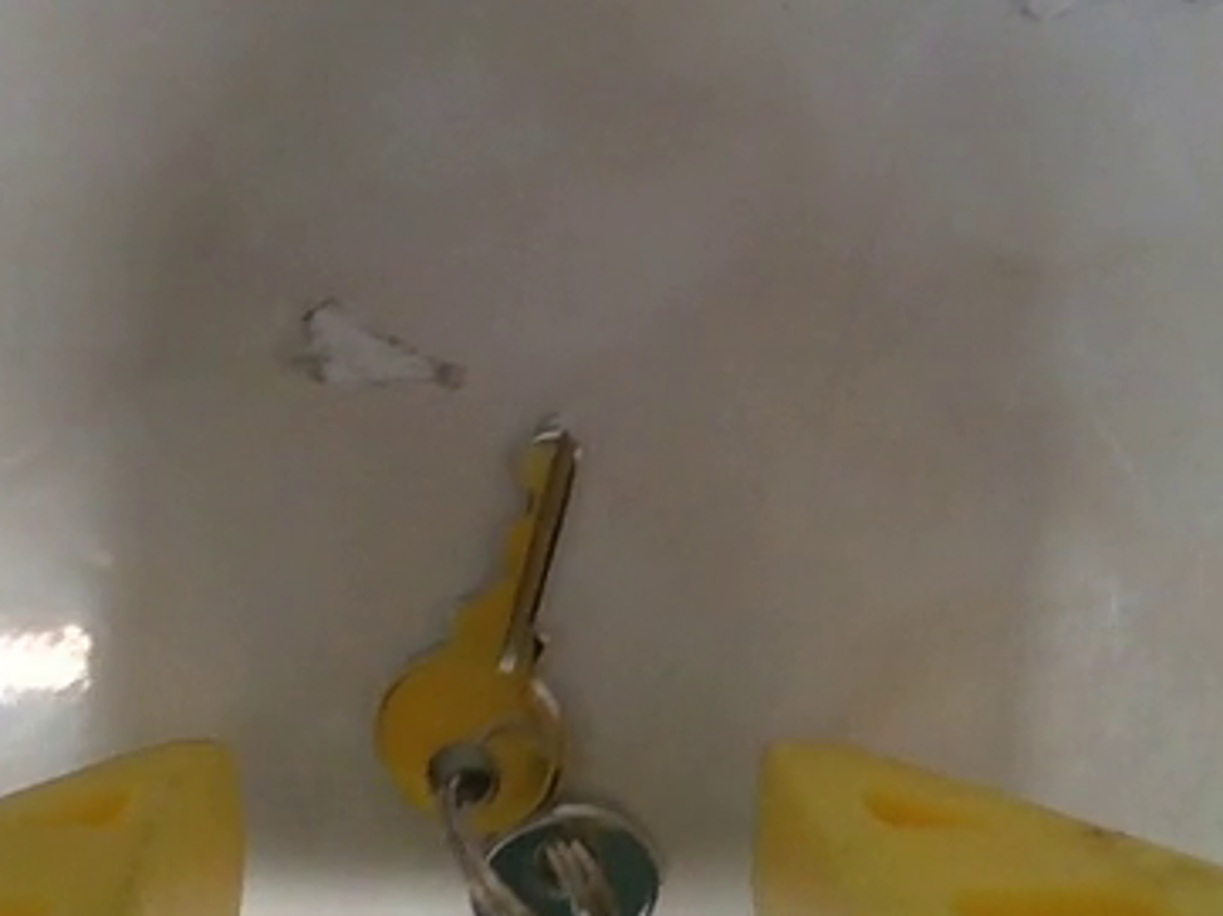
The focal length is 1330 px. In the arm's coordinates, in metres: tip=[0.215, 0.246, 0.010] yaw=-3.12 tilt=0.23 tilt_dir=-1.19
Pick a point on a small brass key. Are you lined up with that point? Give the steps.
Small brass key: at (511, 599)
Going straight down, the gripper lands at: (502, 780)
Offset right in the image ≈ 0.000 m
Offset up in the image ≈ 0.014 m
Image right, in the arm's axes = (cos(yaw), sin(yaw)) = (cos(-3.12), sin(-3.12)) = (-1.000, -0.022)
Image up, in the arm's axes = (-sin(yaw), cos(yaw)) = (0.022, -1.000)
Move = offset right * image right + offset up * image up = 0.000 * (-1.000, -0.022) + 0.014 * (0.022, -1.000) = (0.000, -0.014) m
Goal = tip + move = (0.215, 0.246) + (0.000, -0.014) = (0.215, 0.232) m
Distance to move = sqrt(0.000^2 + (-0.014)^2) = 0.014 m
Lined up (within 0.02 m)? 0.014 < 0.02, so yes
